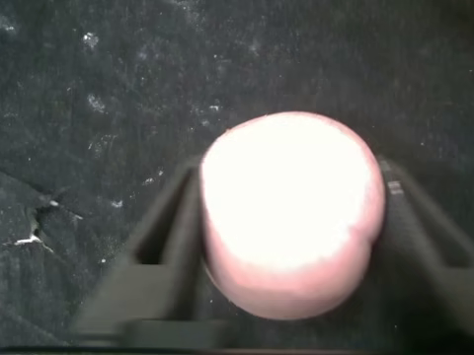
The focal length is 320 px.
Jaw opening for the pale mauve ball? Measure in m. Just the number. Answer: 0.053
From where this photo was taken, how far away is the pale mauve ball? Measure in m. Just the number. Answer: 0.094
